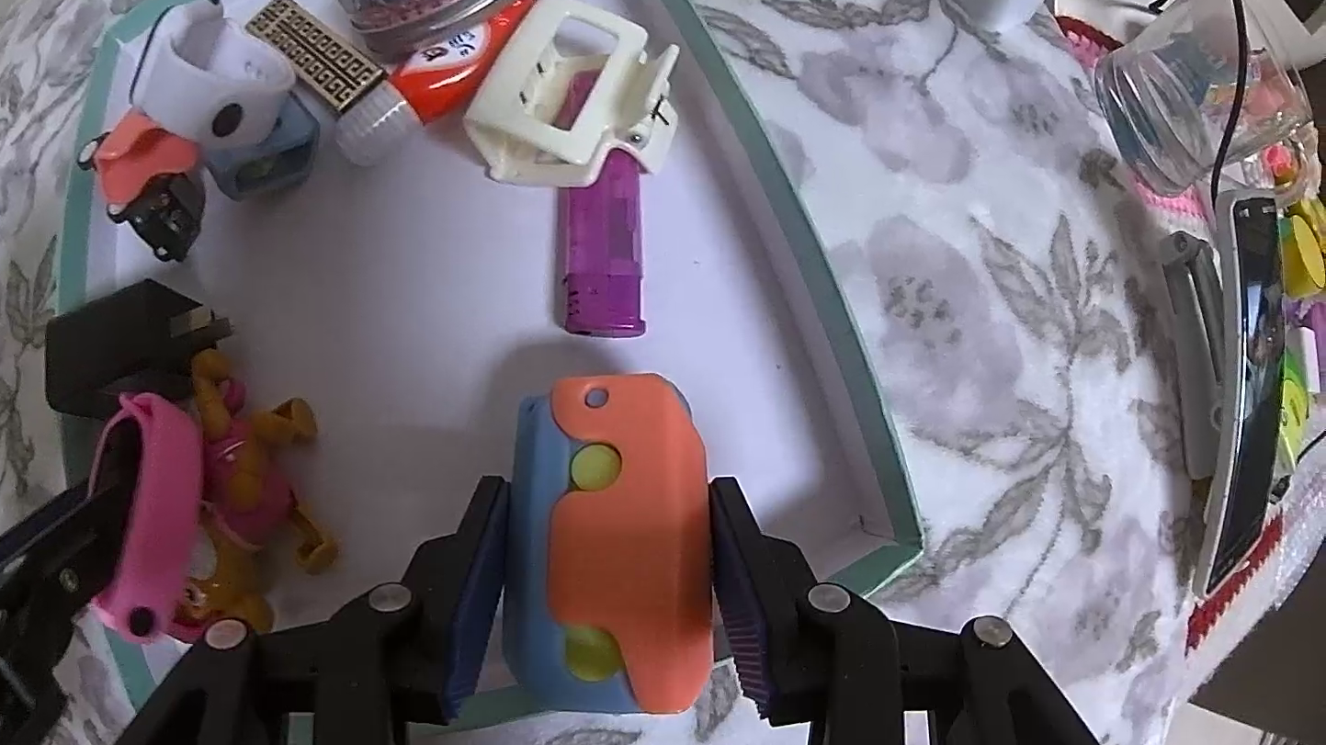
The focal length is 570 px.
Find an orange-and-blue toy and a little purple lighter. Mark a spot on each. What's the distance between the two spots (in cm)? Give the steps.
Orange-and-blue toy: at (608, 597), depth ≈ 9.6 cm
Little purple lighter: at (598, 216), depth ≈ 14.5 cm
Gap in the image plane ≈ 8.0 cm
Depth gap = 14.5 - 9.6 = 4.9 cm
Distance = √(gap in the image plane² + depth gap²) = √(8.0² + 4.9²) = 9.4 cm
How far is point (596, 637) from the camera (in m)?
0.095
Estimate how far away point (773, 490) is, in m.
0.141
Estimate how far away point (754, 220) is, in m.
0.152
